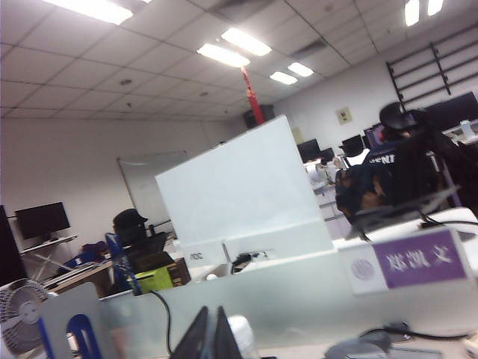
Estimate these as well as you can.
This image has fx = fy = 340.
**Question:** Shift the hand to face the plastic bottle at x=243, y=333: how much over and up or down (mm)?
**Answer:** right 5 millimetres, down 251 millimetres

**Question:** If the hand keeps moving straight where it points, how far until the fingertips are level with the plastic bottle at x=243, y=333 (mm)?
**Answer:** 163 millimetres

